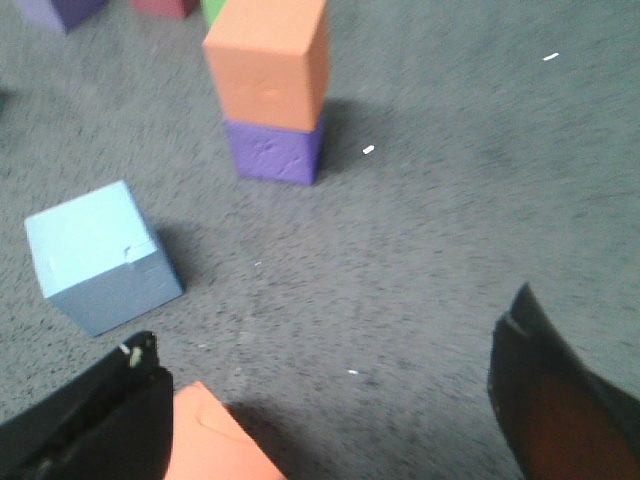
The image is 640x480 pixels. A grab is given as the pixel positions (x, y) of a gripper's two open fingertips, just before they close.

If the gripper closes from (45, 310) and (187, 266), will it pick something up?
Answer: Yes

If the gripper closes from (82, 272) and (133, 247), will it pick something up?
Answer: No

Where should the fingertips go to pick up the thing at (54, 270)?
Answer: [[39, 290], [172, 232]]

